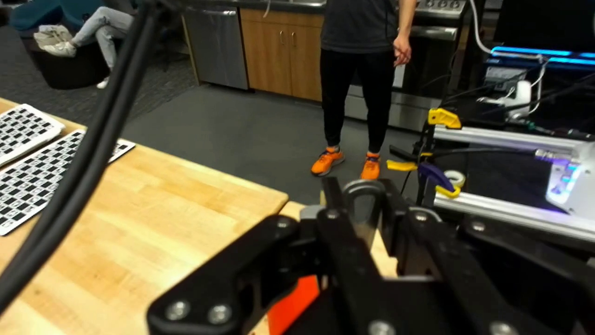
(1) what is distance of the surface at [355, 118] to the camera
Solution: 275 cm
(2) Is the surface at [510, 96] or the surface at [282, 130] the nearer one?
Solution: the surface at [510, 96]
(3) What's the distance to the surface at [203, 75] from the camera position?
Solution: 343 cm
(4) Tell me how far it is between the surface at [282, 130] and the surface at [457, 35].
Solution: 137 cm
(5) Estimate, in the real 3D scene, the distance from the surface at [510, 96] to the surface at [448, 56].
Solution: 134 cm
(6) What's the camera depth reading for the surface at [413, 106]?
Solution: 246 cm
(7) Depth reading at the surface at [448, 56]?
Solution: 212 cm
